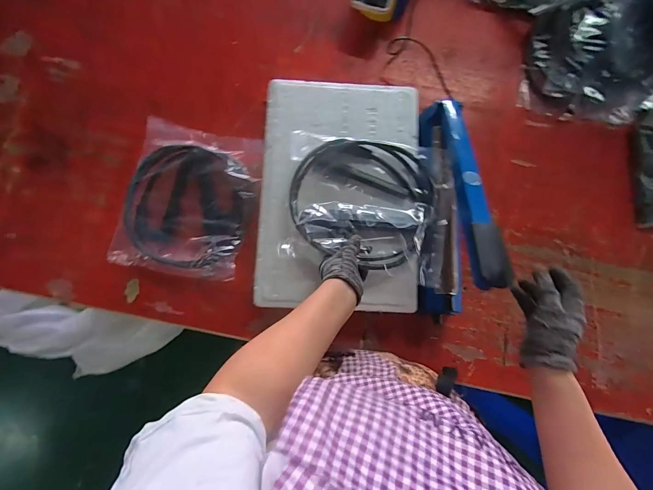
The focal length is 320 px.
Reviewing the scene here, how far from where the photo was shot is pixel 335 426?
0.23 m

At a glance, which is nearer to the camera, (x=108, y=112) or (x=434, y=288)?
(x=434, y=288)

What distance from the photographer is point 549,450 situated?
0.36 m

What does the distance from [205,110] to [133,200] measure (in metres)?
0.23

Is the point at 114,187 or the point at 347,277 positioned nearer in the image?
the point at 347,277

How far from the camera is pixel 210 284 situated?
23.10 inches

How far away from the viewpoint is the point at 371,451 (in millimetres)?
220

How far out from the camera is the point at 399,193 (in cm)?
57.9

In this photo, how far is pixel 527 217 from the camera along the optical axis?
2.159 feet

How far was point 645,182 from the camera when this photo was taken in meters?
0.64

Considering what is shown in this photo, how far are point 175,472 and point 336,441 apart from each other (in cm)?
10.9

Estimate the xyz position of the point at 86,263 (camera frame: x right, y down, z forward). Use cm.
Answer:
(-45.1, 3.5, 60.9)

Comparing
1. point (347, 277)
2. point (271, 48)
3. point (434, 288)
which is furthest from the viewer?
point (271, 48)

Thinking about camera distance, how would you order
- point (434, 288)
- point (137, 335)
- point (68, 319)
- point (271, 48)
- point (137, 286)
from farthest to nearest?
point (137, 335) > point (68, 319) > point (271, 48) > point (137, 286) > point (434, 288)

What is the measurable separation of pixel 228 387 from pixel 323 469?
15.2 centimetres

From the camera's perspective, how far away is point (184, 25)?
2.314 feet

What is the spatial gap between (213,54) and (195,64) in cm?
4.4

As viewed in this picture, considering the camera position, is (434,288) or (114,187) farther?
(114,187)

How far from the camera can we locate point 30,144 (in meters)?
0.66

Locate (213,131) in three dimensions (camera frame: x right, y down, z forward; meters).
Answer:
(-0.231, -0.232, 0.660)

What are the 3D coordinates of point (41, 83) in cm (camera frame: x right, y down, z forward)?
(-58.6, -33.2, 66.5)

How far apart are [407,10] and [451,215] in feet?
1.64

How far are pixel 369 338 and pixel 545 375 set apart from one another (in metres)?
0.29
